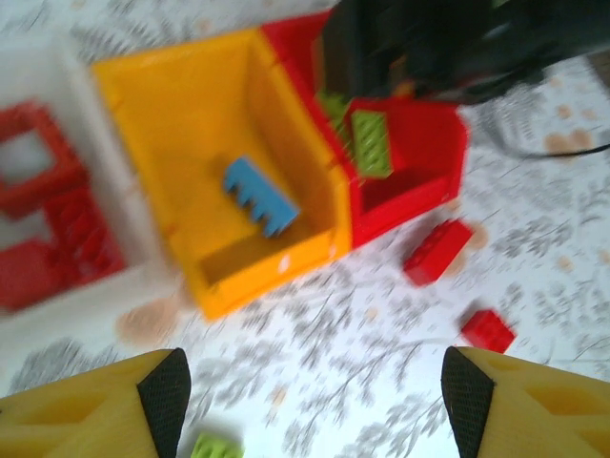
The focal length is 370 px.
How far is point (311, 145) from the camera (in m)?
0.259
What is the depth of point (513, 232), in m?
0.372
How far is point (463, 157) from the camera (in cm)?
31.0
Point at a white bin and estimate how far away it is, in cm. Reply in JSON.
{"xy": [57, 86], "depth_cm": 25.9}
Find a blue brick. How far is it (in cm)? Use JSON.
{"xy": [259, 196], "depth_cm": 28.3}
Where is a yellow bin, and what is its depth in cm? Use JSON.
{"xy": [192, 106], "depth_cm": 30.3}
